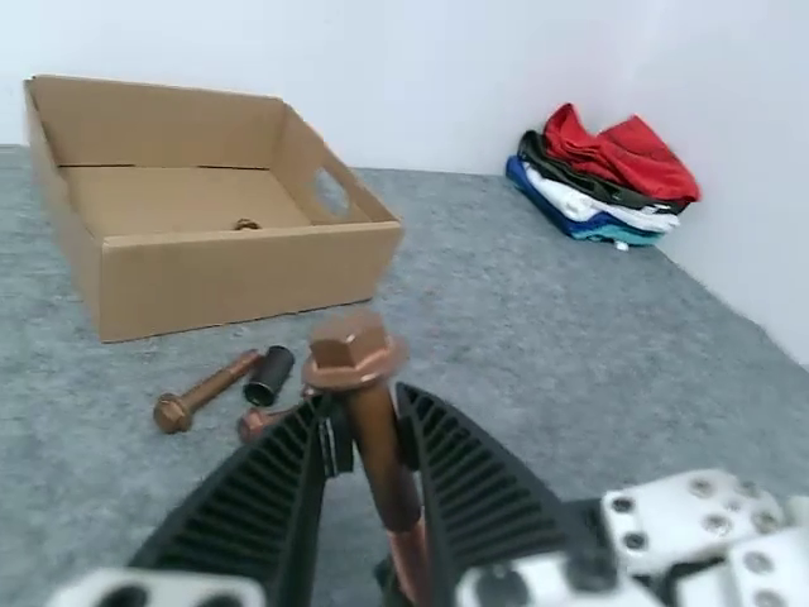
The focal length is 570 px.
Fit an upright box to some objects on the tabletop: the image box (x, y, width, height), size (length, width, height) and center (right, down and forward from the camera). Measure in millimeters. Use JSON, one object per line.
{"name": "black cylinder", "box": [243, 345, 52, 62], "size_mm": [31, 18, 15], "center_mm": [-74, 40, 316]}

